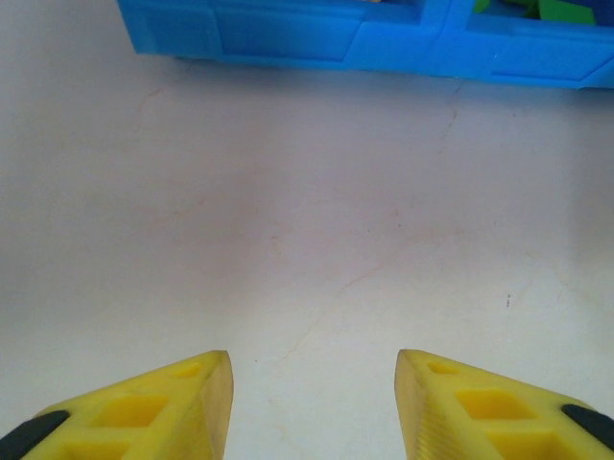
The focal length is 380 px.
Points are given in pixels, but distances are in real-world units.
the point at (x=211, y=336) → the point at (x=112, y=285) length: 5.4 cm.
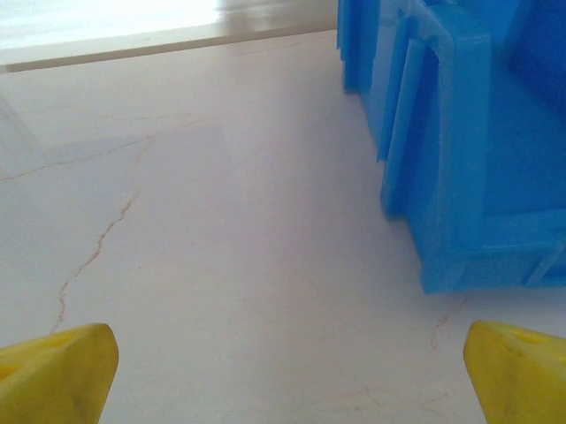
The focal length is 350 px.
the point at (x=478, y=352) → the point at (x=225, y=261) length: 13.2 cm.
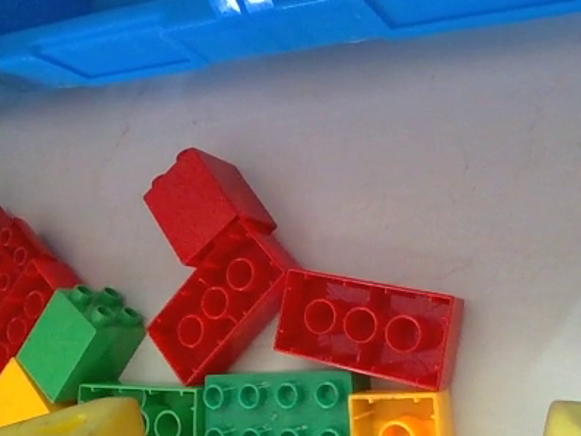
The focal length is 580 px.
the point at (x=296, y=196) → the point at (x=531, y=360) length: 11.4 cm.
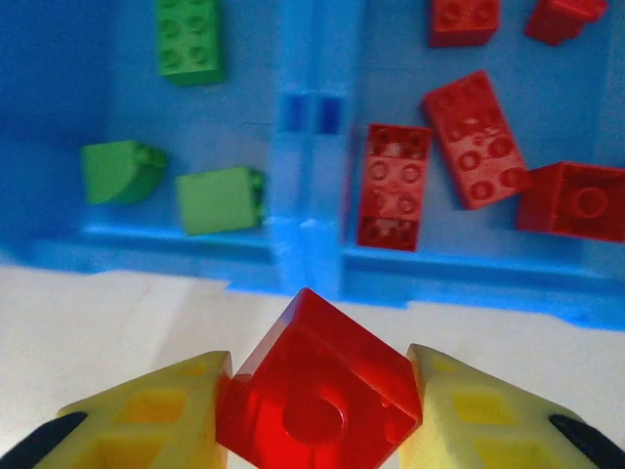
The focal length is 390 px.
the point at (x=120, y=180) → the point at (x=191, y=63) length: 7.4 cm.
